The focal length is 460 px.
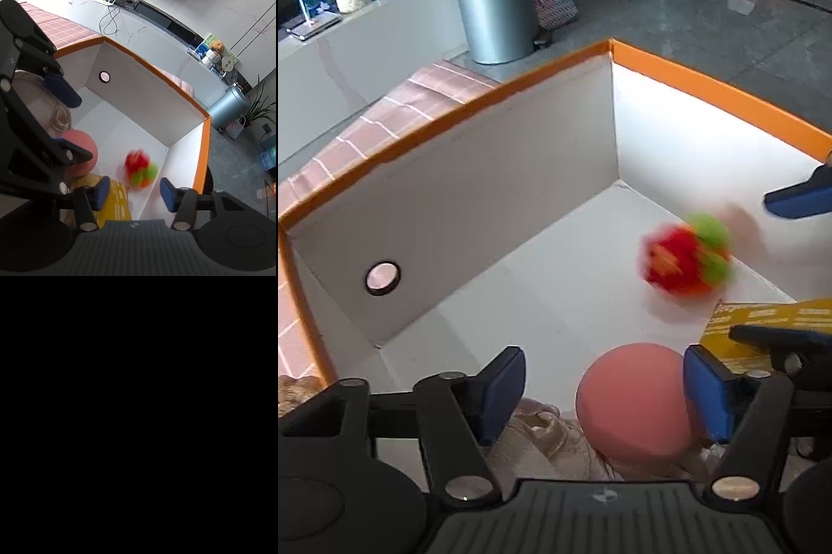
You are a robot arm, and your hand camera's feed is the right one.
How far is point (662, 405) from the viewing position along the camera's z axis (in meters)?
0.127

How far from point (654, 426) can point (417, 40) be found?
1.513 m

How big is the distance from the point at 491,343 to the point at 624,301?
76 mm

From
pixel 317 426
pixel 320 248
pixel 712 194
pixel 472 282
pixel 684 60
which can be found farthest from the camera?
pixel 684 60

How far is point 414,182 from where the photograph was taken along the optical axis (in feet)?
0.705

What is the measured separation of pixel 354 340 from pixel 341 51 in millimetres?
1306

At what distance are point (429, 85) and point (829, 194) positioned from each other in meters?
0.429

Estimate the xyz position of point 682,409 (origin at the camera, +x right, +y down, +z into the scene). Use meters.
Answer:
(0.037, 0.039, 0.126)

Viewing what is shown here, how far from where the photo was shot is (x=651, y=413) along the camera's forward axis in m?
0.127

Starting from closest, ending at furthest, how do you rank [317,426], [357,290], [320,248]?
[317,426], [320,248], [357,290]

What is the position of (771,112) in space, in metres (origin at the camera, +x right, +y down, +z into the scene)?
(0.099, -0.076, 0.183)

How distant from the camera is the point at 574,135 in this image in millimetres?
264

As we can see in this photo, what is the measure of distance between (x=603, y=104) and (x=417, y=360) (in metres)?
0.187

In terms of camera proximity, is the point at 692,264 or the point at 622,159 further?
the point at 622,159

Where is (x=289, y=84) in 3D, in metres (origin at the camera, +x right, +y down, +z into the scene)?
(-0.809, -0.546, 1.101)

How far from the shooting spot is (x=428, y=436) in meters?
0.076

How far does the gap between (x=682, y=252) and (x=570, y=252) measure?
75 mm

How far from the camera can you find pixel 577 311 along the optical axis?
0.251m

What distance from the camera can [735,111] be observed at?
202mm

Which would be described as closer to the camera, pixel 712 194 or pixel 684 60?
pixel 712 194

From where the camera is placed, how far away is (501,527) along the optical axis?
5.4cm

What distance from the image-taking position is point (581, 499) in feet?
0.195

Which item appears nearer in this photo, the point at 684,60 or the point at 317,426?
the point at 317,426
